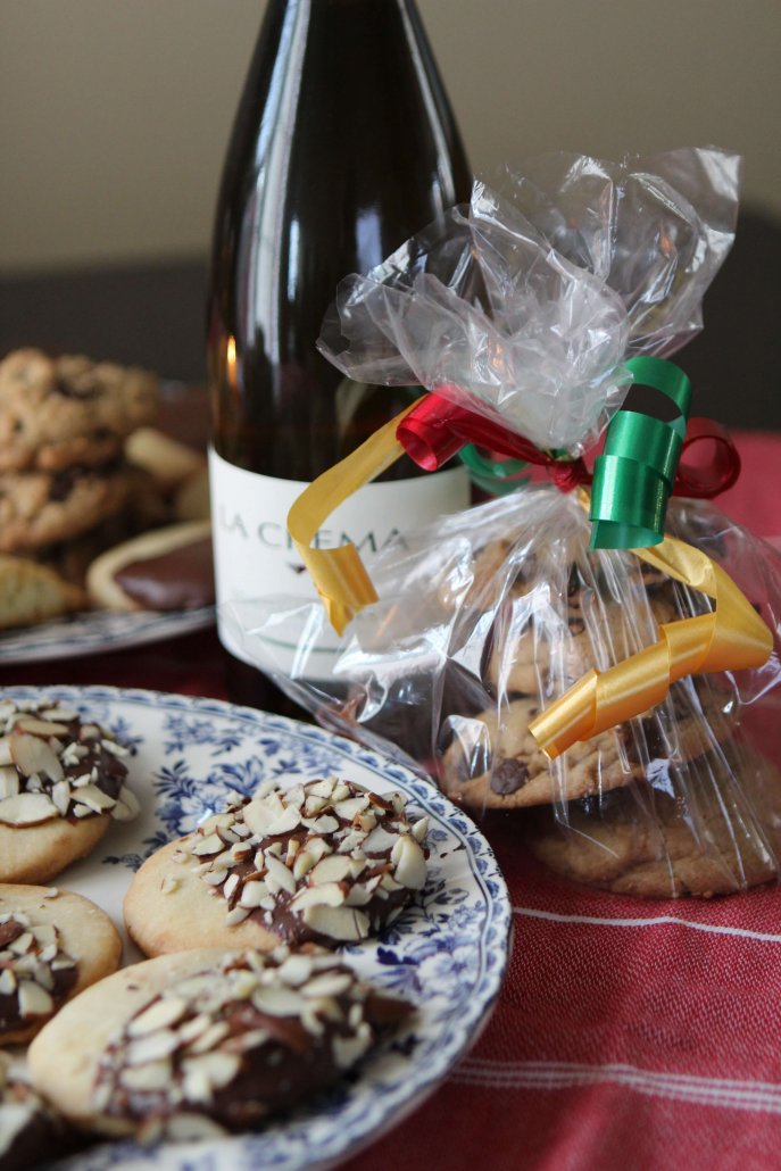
The true length of the red curling ribbon near x=475, y=429, not its pixel size, is 89 mm.
The true length of the chocolate chip cookie near x=587, y=765, not its pixel size, is 76 mm.
The true length of the shortbread cookie near x=208, y=1043, not its pixel size, is 76 mm.
The real-world width of the green curling ribbon near x=640, y=458 is close to 18 mm.
Of the pair the green curling ribbon near x=640, y=458 and the shortbread cookie near x=208, y=1043, the one farther out is the green curling ribbon.
The clear plastic wrap near x=543, y=289 appears at a camera distance of 495 mm.
